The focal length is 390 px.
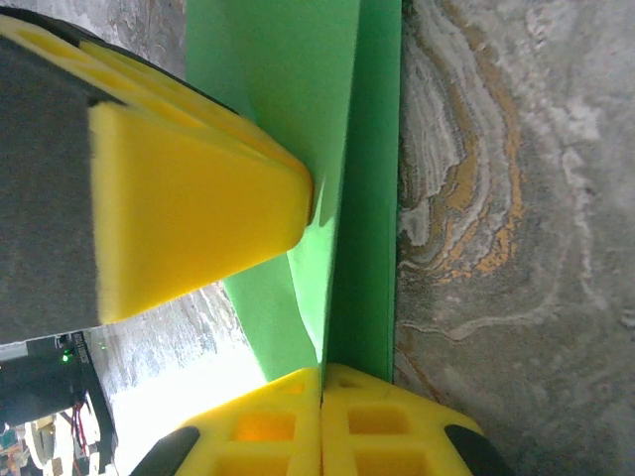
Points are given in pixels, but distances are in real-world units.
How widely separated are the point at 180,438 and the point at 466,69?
77 millimetres

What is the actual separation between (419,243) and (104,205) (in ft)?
0.182

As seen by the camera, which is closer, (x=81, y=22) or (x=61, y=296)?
(x=61, y=296)

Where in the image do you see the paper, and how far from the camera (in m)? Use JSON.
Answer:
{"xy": [298, 90], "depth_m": 0.095}

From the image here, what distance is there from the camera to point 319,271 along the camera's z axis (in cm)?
9.0

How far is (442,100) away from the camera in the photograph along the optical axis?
0.229 ft

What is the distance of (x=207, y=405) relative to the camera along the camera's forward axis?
0.538 feet

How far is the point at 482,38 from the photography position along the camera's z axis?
0.208ft

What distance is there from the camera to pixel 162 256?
2.52 inches

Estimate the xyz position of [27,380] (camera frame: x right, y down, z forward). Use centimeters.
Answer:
(-26.7, 13.0, 35.1)

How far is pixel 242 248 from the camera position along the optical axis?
0.073 m

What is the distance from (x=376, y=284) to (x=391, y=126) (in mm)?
32

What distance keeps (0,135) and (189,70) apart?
97 mm

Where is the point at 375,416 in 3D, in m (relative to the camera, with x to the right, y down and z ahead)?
(0.011, 0.033, 0.072)

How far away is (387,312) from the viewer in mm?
81

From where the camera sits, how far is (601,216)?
53 millimetres

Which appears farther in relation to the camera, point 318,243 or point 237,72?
point 237,72

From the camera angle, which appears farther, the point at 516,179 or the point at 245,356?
the point at 245,356
